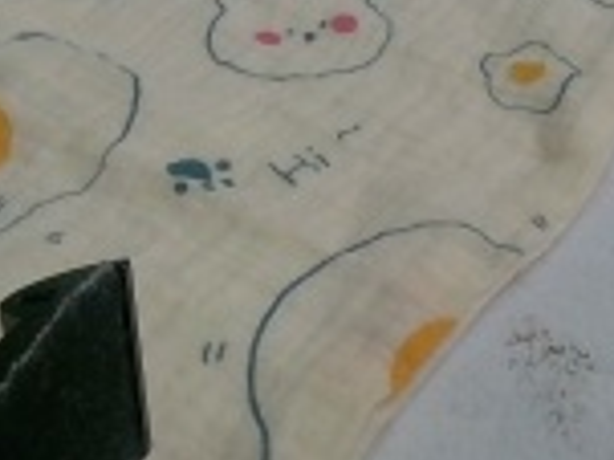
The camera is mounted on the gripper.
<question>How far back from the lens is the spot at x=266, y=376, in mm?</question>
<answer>roughly 174 mm</answer>
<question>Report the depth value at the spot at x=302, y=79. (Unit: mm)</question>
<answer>roughly 240 mm</answer>
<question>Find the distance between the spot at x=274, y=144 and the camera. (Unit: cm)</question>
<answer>roughly 22.2 cm</answer>
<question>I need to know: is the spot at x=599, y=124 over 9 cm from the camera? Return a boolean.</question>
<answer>true</answer>
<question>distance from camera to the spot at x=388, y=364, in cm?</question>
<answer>roughly 17.4 cm</answer>
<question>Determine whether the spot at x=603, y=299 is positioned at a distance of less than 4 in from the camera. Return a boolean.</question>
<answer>false</answer>
